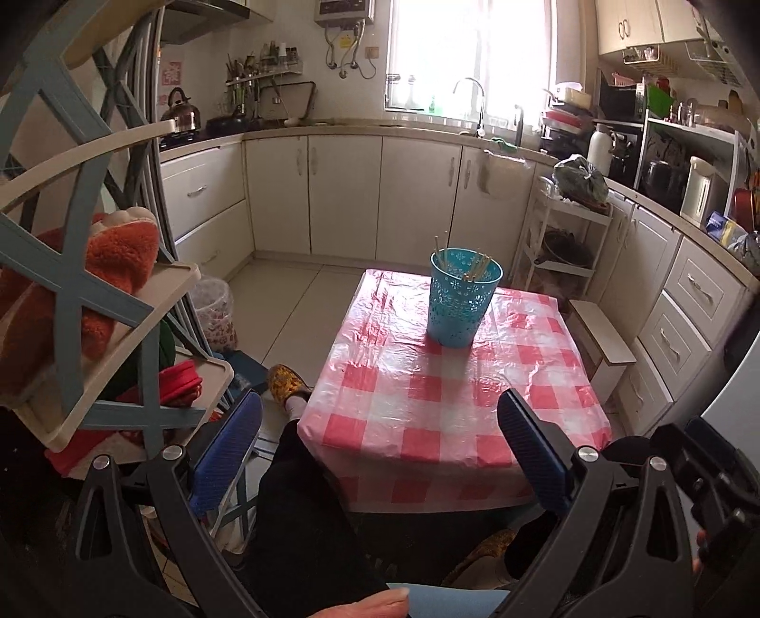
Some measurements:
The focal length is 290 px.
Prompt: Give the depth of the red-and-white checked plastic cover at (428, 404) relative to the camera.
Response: 0.446 m from the camera.

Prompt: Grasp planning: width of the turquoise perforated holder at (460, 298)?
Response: Looks like 0.114 m.

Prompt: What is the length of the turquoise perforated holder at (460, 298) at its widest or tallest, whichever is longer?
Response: Approximately 0.196 m.

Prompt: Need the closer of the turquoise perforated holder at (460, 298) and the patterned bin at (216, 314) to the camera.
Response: Closer: the turquoise perforated holder

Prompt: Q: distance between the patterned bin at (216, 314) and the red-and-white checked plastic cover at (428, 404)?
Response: ~0.826 m

